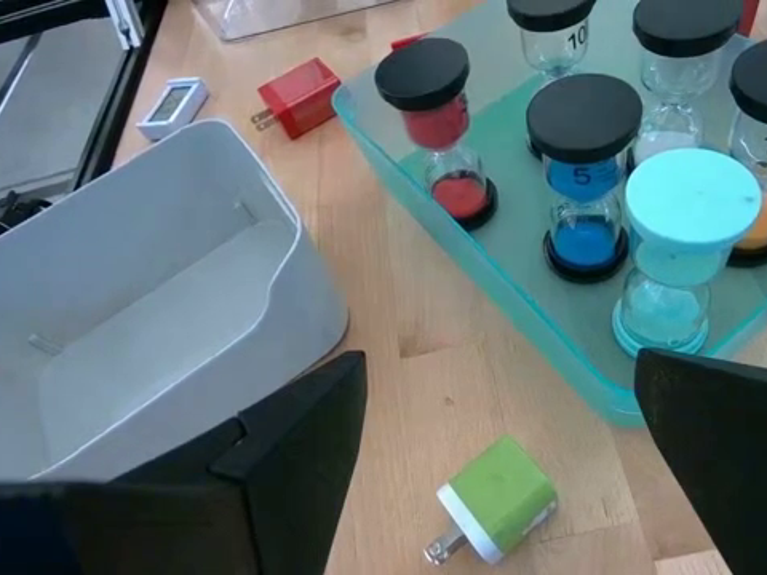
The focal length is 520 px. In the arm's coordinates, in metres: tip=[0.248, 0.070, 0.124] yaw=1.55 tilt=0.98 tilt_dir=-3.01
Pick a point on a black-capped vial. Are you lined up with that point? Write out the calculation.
Black-capped vial: at (584, 112)
Spot straight below the gripper: (551, 495)
Error right in the picture ≈ 0.030 m
Error up in the picture ≈ 0.130 m
Picture right, in the arm's axes = (cos(yaw), sin(yaw)) = (cos(1.55), sin(1.55)) = (0.021, 1.000)
Picture up, in the arm's axes = (-sin(yaw), cos(yaw)) = (-1.000, 0.021)
Move = error right · picture right + error up · picture up = 0.030 · (0.021, 1.000) + 0.130 · (-1.000, 0.021) = (-0.129, 0.033) m
Target = tip + move = (0.248, 0.070) + (-0.129, 0.033) = (0.119, 0.103) m
Length of the move = √((-0.129)² + 0.033²) = 0.133 m
Lined up (within 0.02 m)? 0.133 ≥ 0.02, so no
